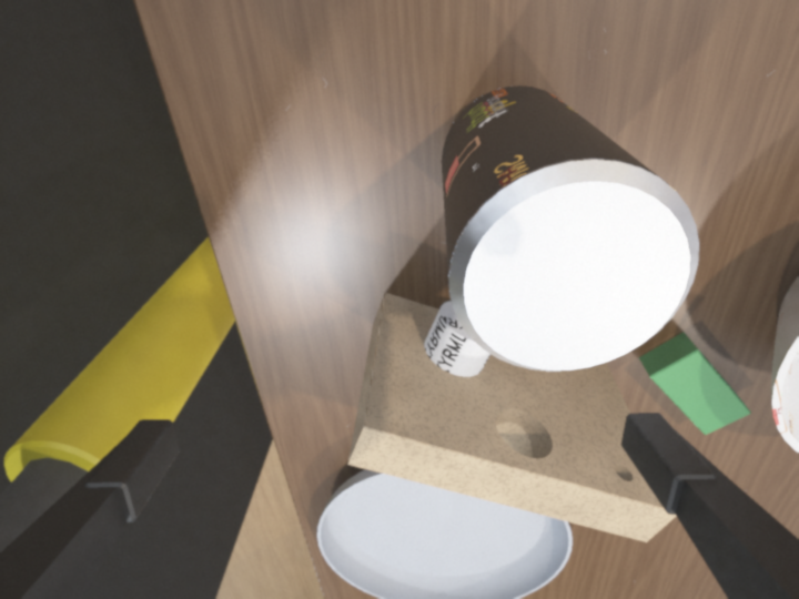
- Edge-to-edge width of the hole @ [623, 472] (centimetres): 0.9 centimetres
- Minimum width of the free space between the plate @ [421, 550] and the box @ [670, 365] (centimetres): 10.5 centimetres
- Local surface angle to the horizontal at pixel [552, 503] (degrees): 0°
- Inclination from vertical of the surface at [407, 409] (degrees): 0°
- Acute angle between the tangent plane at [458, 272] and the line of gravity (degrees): 45°
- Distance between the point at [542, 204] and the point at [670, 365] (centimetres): 20.5 centimetres
